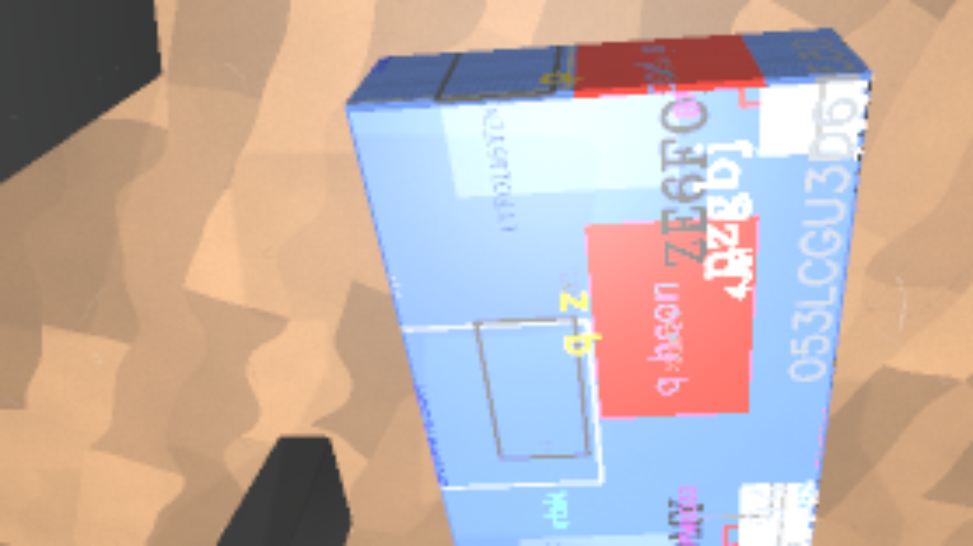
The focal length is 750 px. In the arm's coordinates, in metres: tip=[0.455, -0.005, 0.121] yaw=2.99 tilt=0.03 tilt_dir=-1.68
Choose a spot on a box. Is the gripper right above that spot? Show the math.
Box: at (621, 306)
Where the gripper would land: (655, 374)
Error right in the image ≈ -0.006 m
Error up in the image ≈ 0.014 m
Image right, in the arm's axes = (cos(yaw), sin(yaw)) = (cos(2.99), sin(2.99)) = (-0.989, 0.151)
Image up, in the arm's axes = (-sin(yaw), cos(yaw)) = (-0.151, -0.989)
Move = error right × image right + error up × image up = -0.006 × (-0.989, 0.151) + 0.014 × (-0.151, -0.989) = (0.004, -0.015) m
Goal = tip + move = (0.455, -0.005) + (0.004, -0.015) = (0.459, -0.020) m
Distance to move = √(0.004² + (-0.015)²) = 0.016 m
Lined up (within 0.02 m)? 0.016 < 0.02, so yes
